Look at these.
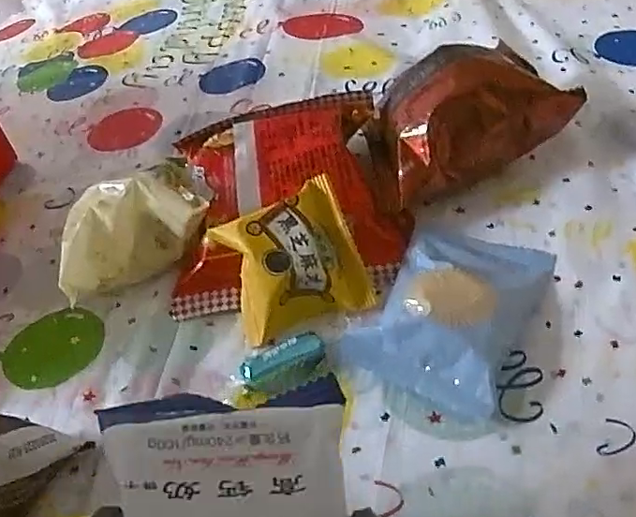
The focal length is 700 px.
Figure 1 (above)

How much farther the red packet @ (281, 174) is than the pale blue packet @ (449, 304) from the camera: 2.2 inches.
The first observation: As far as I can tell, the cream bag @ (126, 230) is 11.6 inches from the camera.
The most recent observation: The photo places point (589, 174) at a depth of 12.4 inches.
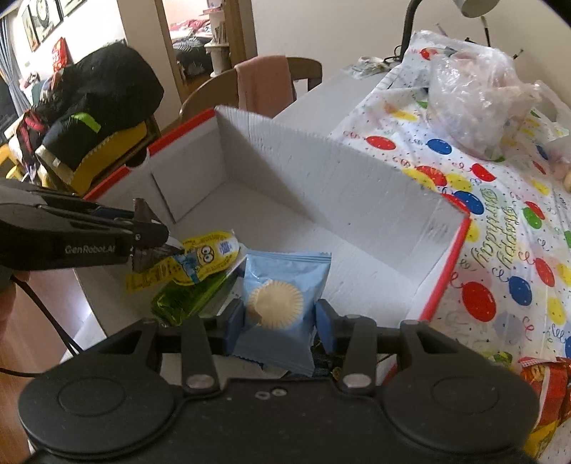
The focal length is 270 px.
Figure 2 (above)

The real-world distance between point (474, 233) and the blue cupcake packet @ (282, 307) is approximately 11.2 inches.
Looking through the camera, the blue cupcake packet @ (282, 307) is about 5.6 inches away.
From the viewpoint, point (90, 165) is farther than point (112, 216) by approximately 42.6 inches.
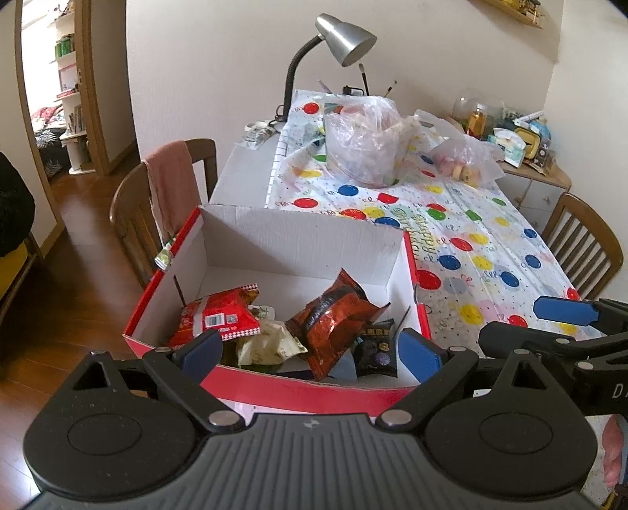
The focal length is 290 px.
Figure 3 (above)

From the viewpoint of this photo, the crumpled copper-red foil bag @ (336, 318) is 11.1 inches away.
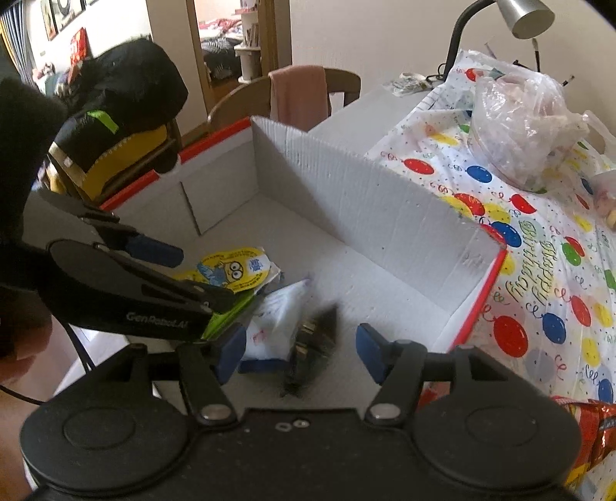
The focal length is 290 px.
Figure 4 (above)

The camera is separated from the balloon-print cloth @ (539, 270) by 11.1 inches.
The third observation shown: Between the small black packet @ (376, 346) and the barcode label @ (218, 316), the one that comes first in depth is the barcode label.
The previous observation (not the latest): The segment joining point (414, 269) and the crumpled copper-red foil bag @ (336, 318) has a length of 4.3 inches.
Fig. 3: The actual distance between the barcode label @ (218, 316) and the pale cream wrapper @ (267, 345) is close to 2.3 inches.
